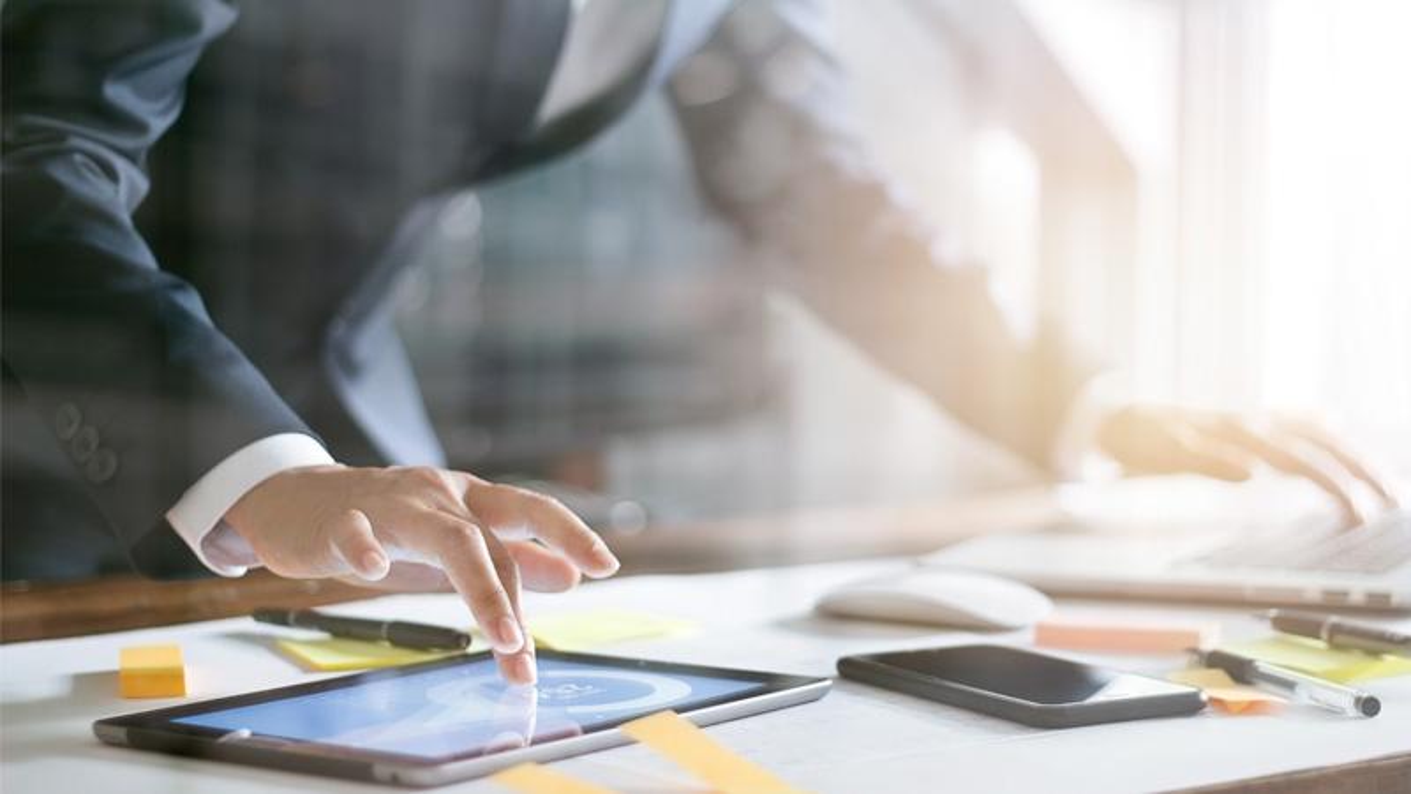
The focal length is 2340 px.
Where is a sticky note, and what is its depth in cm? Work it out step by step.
Pixel: (1124, 636)
Opposite edges: (1034, 634), (1217, 637)
Size in pixels = √((1217 - 1034)² + (637 - 634)²) = 183 px
Actual size ≈ 8.0 cm
Depth = focal length · actual size / size in pixels = 2340 · 8.0 / 183 = 102.3 cm
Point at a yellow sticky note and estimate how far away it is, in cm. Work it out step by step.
Pixel: (353, 653)
Opposite edges: (279, 648), (459, 651)
Size in pixels = √((459 - 279)² + (651 - 648)²) = 180 px
Actual size ≈ 7.6 cm
Depth = focal length · actual size / size in pixels = 2340 · 7.6 / 180 = 98.8 cm
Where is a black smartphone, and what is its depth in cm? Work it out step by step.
Pixel: (1022, 685)
Opposite edges: (838, 664), (1201, 706)
Size in pixels = √((1201 - 838)² + (706 - 664)²) = 365 px
Actual size ≈ 14.2 cm
Depth = focal length · actual size / size in pixels = 2340 · 14.2 / 365 = 91.0 cm
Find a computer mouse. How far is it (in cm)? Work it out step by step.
Pixel: (939, 599)
Opposite edges: (822, 597), (1052, 602)
Size in pixels = √((1052 - 822)² + (602 - 597)²) = 230 px
Actual size ≈ 10.6 cm
Depth = focal length · actual size / size in pixels = 2340 · 10.6 / 230 = 107.8 cm
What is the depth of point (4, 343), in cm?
117.1
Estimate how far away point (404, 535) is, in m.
0.919
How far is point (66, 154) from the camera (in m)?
1.166
